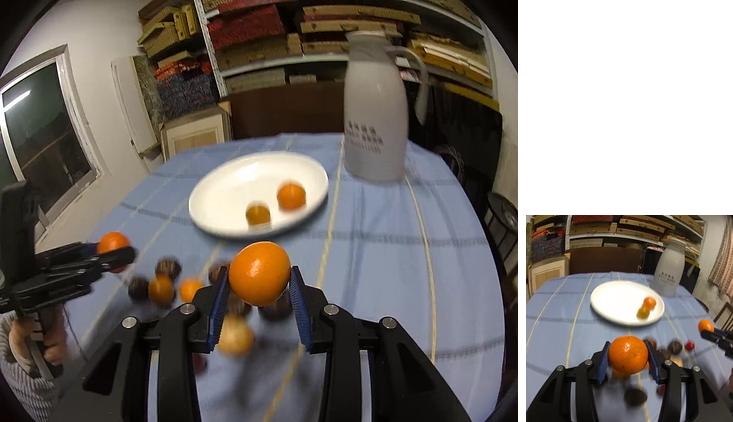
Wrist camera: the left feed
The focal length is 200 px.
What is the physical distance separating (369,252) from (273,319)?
0.152 meters

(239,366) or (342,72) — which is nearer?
(239,366)

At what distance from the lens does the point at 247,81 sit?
1.021 metres

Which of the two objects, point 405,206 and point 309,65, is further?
point 309,65

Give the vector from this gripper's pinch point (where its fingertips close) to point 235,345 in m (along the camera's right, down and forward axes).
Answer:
(-0.025, 0.081, 0.034)

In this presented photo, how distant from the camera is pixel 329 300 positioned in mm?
204

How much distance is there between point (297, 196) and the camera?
11.78 inches

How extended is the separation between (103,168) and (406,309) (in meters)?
1.604

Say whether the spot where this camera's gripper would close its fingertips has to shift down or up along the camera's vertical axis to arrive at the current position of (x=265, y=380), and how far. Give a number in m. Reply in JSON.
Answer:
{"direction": "down", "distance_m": 0.118}

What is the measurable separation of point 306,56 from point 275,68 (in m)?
0.207

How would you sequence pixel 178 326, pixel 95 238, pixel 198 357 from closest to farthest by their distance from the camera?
pixel 178 326 → pixel 198 357 → pixel 95 238

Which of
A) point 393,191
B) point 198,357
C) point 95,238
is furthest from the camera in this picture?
point 95,238

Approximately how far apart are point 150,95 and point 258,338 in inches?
69.04

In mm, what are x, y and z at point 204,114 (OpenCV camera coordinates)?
(-371, -707, 1161)

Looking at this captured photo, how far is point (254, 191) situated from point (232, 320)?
0.259 meters

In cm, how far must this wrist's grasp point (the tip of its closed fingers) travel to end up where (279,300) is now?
8.4

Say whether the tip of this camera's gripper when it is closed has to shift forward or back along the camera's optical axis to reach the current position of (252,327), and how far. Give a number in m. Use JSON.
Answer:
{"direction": "forward", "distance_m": 0.069}

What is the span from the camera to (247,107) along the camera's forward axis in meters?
1.077

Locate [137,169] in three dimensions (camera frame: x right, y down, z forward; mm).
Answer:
(-943, -402, 1288)

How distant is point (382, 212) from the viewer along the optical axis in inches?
11.19

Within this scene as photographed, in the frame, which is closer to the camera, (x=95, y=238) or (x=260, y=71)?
(x=95, y=238)

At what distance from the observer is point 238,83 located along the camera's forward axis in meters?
1.047

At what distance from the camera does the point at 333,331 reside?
6.1 centimetres

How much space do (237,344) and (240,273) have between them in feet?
0.328

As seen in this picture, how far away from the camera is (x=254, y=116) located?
1.098 meters

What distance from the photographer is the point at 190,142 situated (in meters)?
1.291

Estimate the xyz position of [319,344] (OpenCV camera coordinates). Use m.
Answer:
(0.021, 0.043, 0.058)
